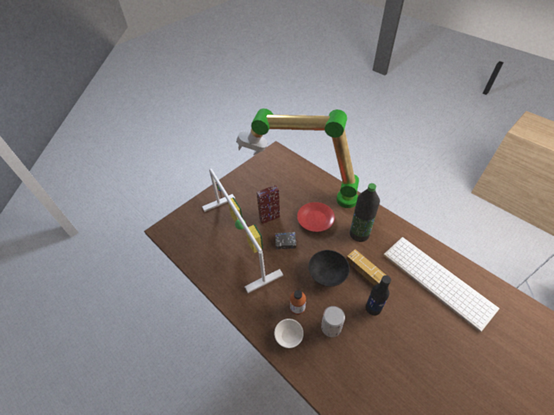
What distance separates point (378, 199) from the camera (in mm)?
1331

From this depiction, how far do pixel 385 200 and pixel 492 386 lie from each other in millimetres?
1802

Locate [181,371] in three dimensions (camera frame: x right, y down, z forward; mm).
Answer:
(-558, 965, 2025)

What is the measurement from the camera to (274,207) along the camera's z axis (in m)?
1.534

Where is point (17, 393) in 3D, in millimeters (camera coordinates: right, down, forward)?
(-1486, 1065, 1977)

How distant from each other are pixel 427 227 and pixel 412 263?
1.358 m

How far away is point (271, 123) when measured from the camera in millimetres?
1382

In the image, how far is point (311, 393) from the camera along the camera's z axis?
1.134m

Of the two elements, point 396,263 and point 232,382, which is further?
point 232,382

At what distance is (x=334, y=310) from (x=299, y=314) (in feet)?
0.529

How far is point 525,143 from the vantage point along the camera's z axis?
2312mm

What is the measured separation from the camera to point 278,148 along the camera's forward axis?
6.278 feet

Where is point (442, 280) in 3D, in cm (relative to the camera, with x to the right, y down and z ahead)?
(65.0, 28.8, 135.9)

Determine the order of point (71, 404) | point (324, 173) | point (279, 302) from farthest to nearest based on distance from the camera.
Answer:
point (71, 404) → point (324, 173) → point (279, 302)

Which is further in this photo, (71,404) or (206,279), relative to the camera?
(71,404)

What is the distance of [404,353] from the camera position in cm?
120.7

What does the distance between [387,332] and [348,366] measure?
19.5 cm

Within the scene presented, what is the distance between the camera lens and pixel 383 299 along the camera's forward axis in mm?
1187

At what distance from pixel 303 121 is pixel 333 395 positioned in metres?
0.980

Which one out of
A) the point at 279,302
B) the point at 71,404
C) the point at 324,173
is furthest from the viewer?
the point at 71,404

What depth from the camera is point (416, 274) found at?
1.380 metres

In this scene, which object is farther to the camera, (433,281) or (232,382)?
(232,382)

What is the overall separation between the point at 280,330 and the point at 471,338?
26.77 inches
